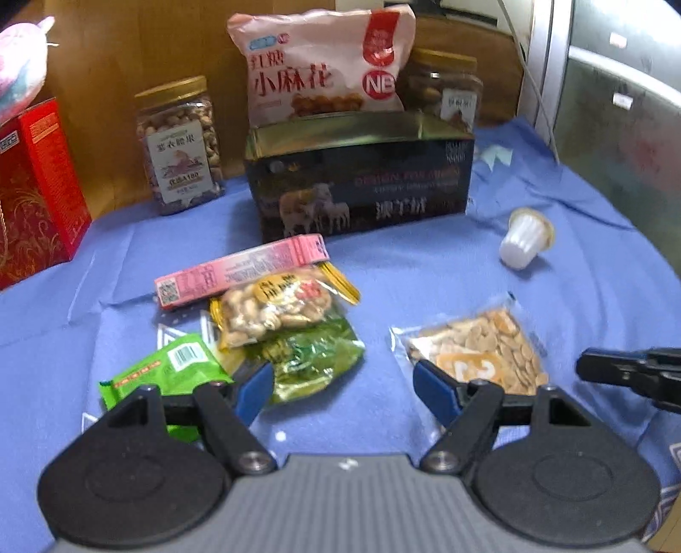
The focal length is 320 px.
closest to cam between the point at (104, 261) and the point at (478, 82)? The point at (104, 261)
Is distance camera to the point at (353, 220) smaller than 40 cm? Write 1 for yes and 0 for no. 1
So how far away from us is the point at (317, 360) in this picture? Approximately 17.4 cm
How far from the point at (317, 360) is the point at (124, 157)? Approximately 40.1 cm
